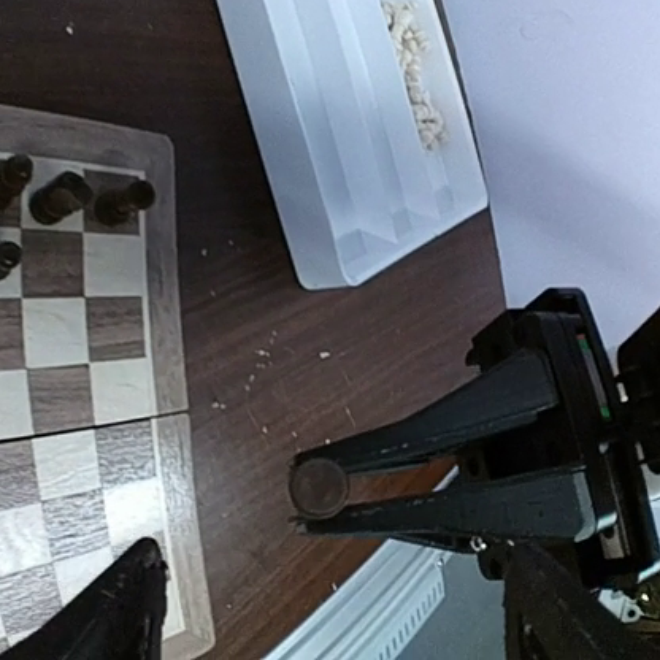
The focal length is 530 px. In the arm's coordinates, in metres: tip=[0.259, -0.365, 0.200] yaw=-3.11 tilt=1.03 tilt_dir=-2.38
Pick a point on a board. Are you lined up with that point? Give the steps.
Board: at (2, 430)
Where the gripper would land, going straight down: (36, 462)
Error right in the picture ≈ -0.016 m
Error up in the picture ≈ 0.012 m
Picture right, in the arm's axes = (cos(yaw), sin(yaw)) = (cos(-3.11), sin(-3.11)) = (-1.000, -0.032)
Picture up, in the arm's axes = (-sin(yaw), cos(yaw)) = (0.032, -1.000)
Move = error right * picture right + error up * picture up = -0.016 * (-1.000, -0.032) + 0.012 * (0.032, -1.000) = (0.016, -0.011) m
Goal = tip + move = (0.259, -0.365) + (0.016, -0.011) = (0.275, -0.376) m
Distance to move = sqrt(0.016^2 + (-0.011)^2) = 0.019 m
Lined up (within 0.02 m)? 0.019 < 0.02, so yes
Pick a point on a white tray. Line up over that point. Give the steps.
White tray: at (365, 195)
Where the gripper would land, going straight down: (36, 462)
Error right in the picture ≈ 0.252 m
Error up in the picture ≈ 0.192 m
Picture right, in the arm's axes = (cos(yaw), sin(yaw)) = (cos(-3.11), sin(-3.11)) = (-1.000, -0.032)
Picture up, in the arm's axes = (-sin(yaw), cos(yaw)) = (0.032, -1.000)
Move = error right * picture right + error up * picture up = 0.252 * (-1.000, -0.032) + 0.192 * (0.032, -1.000) = (-0.246, -0.200) m
Goal = tip + move = (0.259, -0.365) + (-0.246, -0.200) = (0.013, -0.565) m
Distance to move = sqrt((-0.246)^2 + (-0.200)^2) = 0.317 m
Lined up already (within 0.02 m)? 0.317 >= 0.02, so no
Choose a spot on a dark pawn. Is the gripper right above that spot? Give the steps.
Dark pawn: at (115, 207)
Where the gripper would land, going straight down: (36, 462)
Error right in the picture ≈ 0.024 m
Error up in the picture ≈ 0.113 m
Picture right, in the arm's axes = (cos(yaw), sin(yaw)) = (cos(-3.11), sin(-3.11)) = (-1.000, -0.032)
Picture up, in the arm's axes = (-sin(yaw), cos(yaw)) = (0.032, -1.000)
Move = error right * picture right + error up * picture up = 0.024 * (-1.000, -0.032) + 0.113 * (0.032, -1.000) = (-0.020, -0.114) m
Goal = tip + move = (0.259, -0.365) + (-0.020, -0.114) = (0.239, -0.479) m
Distance to move = sqrt((-0.020)^2 + (-0.114)^2) = 0.116 m
Lined up (within 0.02 m)? 0.116 >= 0.02, so no
